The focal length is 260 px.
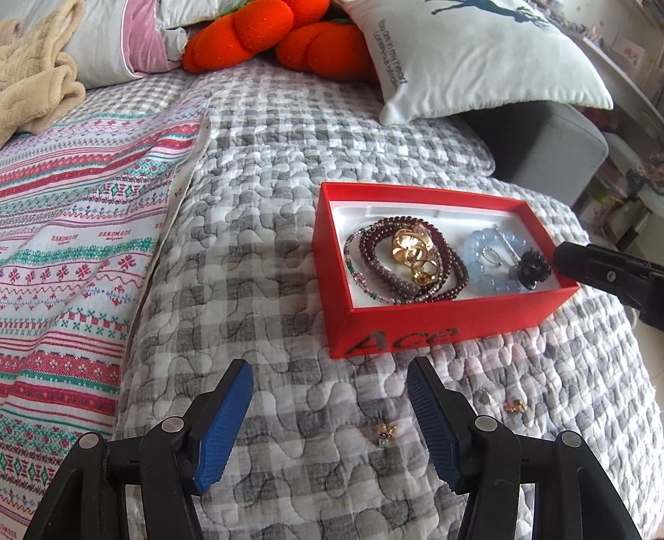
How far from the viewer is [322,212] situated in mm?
189

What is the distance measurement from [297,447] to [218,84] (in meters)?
0.583

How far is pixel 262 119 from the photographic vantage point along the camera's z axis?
0.372 m

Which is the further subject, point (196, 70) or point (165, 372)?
point (196, 70)

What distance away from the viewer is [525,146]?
1.201 ft

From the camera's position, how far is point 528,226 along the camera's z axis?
0.736ft

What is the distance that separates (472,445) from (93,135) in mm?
580

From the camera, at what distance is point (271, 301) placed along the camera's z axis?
197 mm

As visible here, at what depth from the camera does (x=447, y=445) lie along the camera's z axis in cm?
7.2

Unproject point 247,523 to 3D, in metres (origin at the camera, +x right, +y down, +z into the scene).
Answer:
(-0.043, 0.123, 0.114)

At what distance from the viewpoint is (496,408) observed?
0.571 feet

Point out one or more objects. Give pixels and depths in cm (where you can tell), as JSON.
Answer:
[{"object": "pale blue bead bracelet", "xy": [482, 261]}, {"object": "striped blanket", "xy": [62, 232]}, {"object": "red box", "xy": [415, 328], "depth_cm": 16.5}]

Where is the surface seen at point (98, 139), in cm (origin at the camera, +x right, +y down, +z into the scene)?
(-37.3, -22.3, 34.3)

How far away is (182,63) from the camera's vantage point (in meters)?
0.543

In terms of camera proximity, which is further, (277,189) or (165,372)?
(277,189)

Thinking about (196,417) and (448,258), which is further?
(448,258)

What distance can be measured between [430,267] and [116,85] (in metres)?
0.809

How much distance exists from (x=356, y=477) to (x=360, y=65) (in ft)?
1.961
